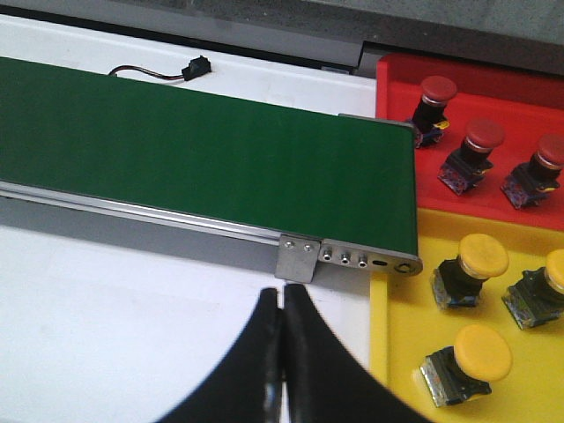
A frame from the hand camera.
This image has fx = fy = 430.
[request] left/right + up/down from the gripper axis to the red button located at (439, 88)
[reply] 16.3 cm to the right, 2.1 cm up
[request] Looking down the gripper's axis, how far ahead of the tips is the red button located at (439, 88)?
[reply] 37.6 cm
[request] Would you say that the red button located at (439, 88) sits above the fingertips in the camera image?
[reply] yes
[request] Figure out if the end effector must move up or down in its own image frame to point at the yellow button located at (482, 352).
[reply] down
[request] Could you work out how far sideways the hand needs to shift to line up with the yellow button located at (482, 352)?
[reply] 12.9 cm to the right
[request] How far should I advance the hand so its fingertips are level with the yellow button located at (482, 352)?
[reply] 13.8 cm
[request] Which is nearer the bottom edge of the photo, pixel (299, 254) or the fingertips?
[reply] the fingertips
